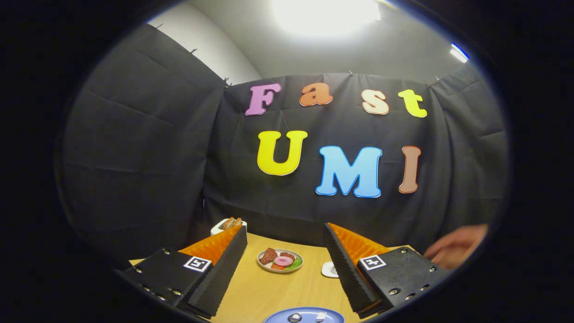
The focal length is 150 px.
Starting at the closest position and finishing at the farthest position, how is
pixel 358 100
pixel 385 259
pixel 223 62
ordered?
1. pixel 385 259
2. pixel 358 100
3. pixel 223 62

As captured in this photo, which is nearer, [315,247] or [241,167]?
[315,247]

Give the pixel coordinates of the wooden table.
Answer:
(273,291)

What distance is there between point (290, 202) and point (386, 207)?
55.3 cm

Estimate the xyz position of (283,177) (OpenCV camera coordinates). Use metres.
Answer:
(-0.019, 0.108, 0.902)

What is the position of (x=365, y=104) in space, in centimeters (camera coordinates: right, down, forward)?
(51.5, -43.2, 84.3)

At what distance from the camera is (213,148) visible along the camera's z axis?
1104 millimetres

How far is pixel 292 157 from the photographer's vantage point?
3.009 ft

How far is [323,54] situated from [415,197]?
2203 mm

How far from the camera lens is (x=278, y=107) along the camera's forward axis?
1054 mm

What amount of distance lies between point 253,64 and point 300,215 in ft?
8.451

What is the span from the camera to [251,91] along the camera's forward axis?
116.6 centimetres

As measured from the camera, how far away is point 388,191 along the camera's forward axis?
0.689m

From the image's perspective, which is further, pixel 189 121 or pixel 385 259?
pixel 189 121

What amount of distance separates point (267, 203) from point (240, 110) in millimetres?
853

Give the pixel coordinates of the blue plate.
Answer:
[306,322]

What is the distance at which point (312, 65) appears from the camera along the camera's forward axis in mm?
1881

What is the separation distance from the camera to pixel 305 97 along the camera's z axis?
3.316ft

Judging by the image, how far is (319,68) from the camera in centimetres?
193.4
